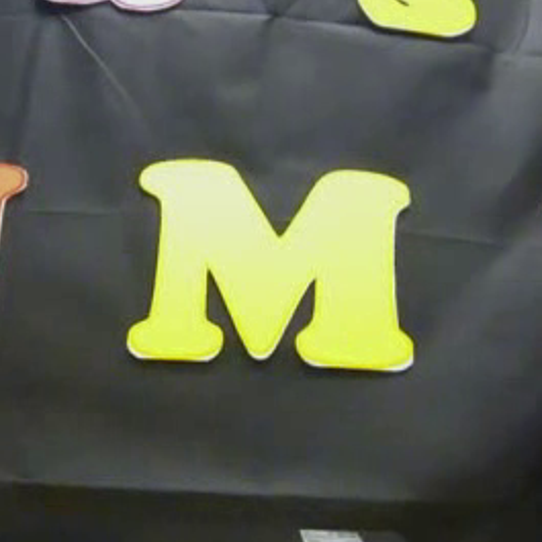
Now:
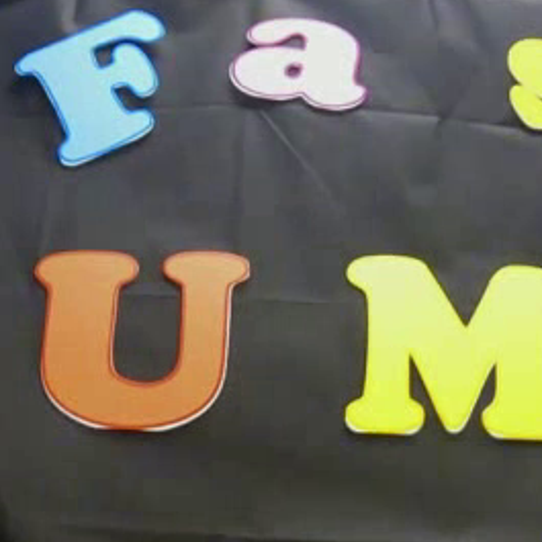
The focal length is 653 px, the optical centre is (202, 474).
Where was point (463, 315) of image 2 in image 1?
[277, 225]
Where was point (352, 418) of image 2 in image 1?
[136, 342]
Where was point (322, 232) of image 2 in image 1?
[115, 136]
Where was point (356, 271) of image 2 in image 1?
[150, 176]
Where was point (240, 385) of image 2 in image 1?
[10, 307]
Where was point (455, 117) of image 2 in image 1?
[288, 16]
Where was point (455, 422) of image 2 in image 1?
[261, 347]
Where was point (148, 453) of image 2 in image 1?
out of view
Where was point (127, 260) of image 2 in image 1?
out of view
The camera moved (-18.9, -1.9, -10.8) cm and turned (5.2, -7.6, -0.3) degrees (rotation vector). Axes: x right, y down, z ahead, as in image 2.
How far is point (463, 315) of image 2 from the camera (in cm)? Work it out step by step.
Same point in image 1: (277, 225)
Lens distortion: too large to triangulate
Depth ~ 89.6 cm
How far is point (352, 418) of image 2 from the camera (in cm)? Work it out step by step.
Same point in image 1: (136, 342)
Lens distortion: too large to triangulate
Depth ~ 90.5 cm
